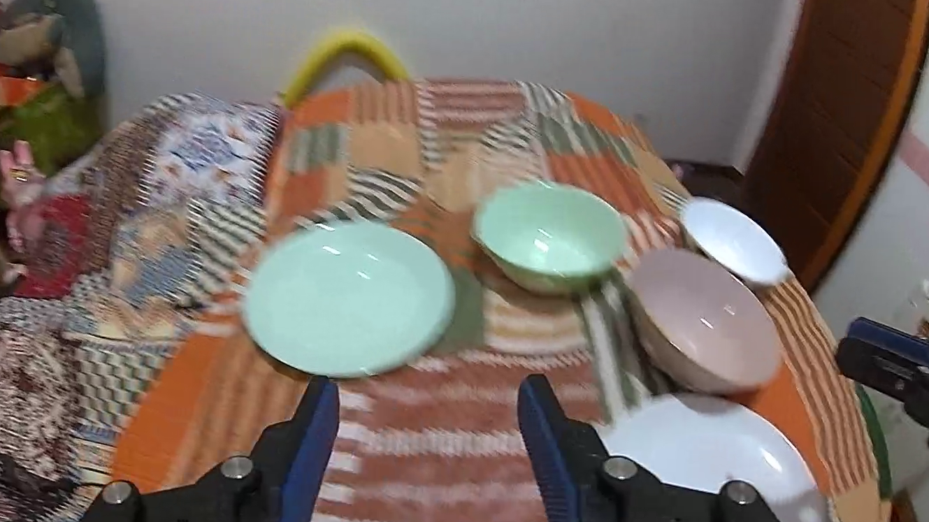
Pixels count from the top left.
Q1. Compared with 30 cm, is the mint-green plate at column 342, row 301 narrower? Reply YES or NO.
A1. YES

Q2. Moving the mint-green plate at column 342, row 301 horizontally to reach the mint-green bowl at column 556, row 238: right or left?
A2. Right

